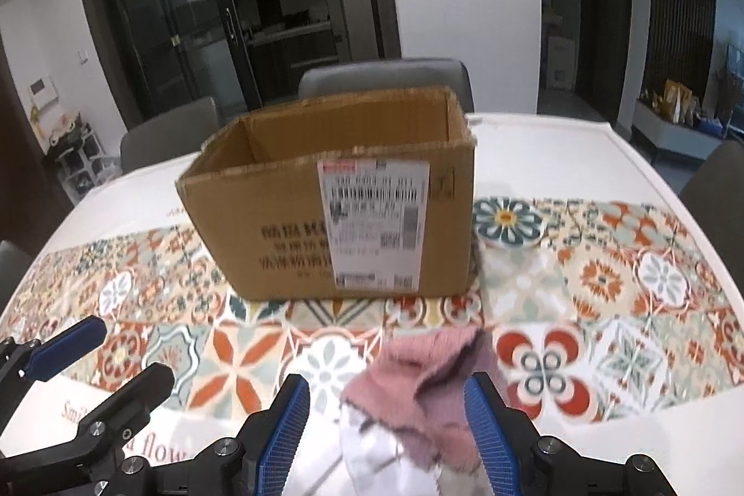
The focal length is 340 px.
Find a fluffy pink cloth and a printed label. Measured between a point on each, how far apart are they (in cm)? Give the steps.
Fluffy pink cloth: at (422, 382), depth ≈ 20.9 cm
Printed label: at (373, 200), depth ≈ 22.6 cm
Offset in the image plane ≈ 12.4 cm
Depth offset = 22.6 − 20.9 = 1.7 cm
Straight-line distance = √(offset in the image plane² + depth offset²) = √(12.4² + 1.7²) = 12.5 cm
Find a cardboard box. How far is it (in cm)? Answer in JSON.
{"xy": [391, 156], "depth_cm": 19.9}
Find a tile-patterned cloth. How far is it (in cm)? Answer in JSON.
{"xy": [602, 305], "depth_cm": 27.8}
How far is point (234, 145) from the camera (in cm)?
30.7
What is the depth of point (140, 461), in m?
0.06
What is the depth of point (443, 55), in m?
1.11
